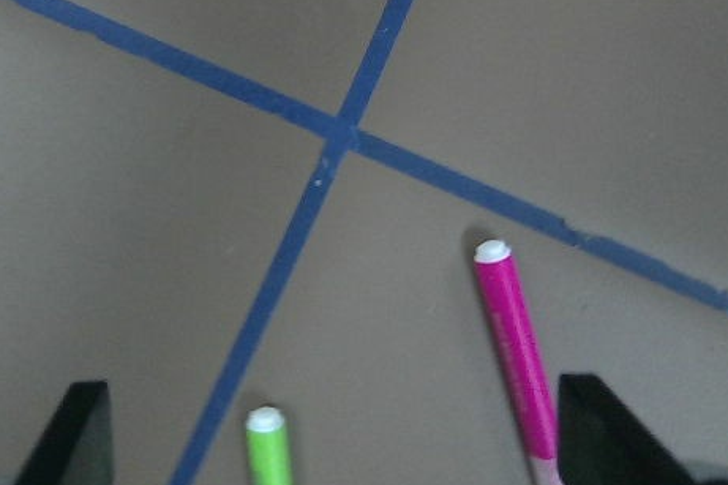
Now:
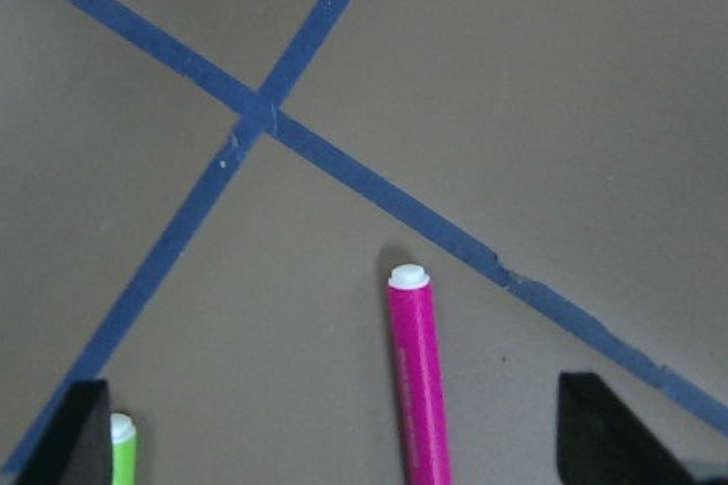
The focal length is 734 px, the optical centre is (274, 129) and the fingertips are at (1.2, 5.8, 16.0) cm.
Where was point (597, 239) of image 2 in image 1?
[647, 192]
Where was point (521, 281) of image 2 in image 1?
[589, 239]
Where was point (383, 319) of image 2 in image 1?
[476, 291]
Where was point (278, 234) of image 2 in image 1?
[375, 234]
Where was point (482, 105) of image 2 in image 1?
[529, 95]
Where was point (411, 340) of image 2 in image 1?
[503, 304]
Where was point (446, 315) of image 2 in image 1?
[529, 277]
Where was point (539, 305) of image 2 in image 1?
[607, 256]
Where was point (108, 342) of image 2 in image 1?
[246, 348]
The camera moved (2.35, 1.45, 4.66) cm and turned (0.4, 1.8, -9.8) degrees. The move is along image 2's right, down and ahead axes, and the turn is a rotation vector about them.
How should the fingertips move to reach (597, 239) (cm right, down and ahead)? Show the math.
Match in image 1: (647, 192)
Lens distortion: small
With the camera's turn undone = (647, 192) rotated by (-0.4, -1.8, 9.8) degrees = (603, 256)
Shift in y = 256 − 239 = 17 px
Pixels from centre = 256 − 129 = 127 px
Depth = (focal length × move down − pixels from centre × move ahead) / shift = (734 × 1.45 − 127 × 4.66) / 17 = (1064.3 − 591.82) / 17 = 472.48 / 17 = 27.8 cm
Right of the camera = (x − centre x) × depth / focal length = (597 − 274) × 27.8 / 734 = 12.2 cm
Down from the camera = (y − centre y) × depth / focal length = (239 − 129) × 27.8 / 734 = 4.2 cm
Offset = (right, down, depth) − fingertips = (12.2, 4.2, 27.8) − (1.2, 5.8, 16.0) = (11.0, -1.6, 11.8) cm
Between the fingers? no
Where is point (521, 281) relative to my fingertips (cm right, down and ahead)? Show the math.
Match in image 1: (589, 239)
Lens distortion: small
With the camera's turn undone = (589, 239) rotated by (-0.4, -1.8, 9.8) degrees = (539, 292)
Shift in x = 539 − 521 = 18 px
Pixels from centre = 539 − 274 = 265 px
Depth = (focal length × move right − pixels from centre × move ahead) / shift = (734 × 2.35 − 265 × 4.66) / 18 = (1724.9 − 1234.9) / 18 = 490 / 18 = 27.2 cm
Right of the camera = (x − centre x) × depth / focal length = (521 − 274) × 27.2 / 734 = 9.2 cm
Down from the camera = (y − centre y) × depth / focal length = (281 − 129) × 27.2 / 734 = 5.6 cm
Offset = (right, down, depth) − fingertips = (9.2, 5.6, 27.2) − (1.2, 5.8, 16.0) = (8.0, -0.2, 11.2) cm
Between the fingers? no
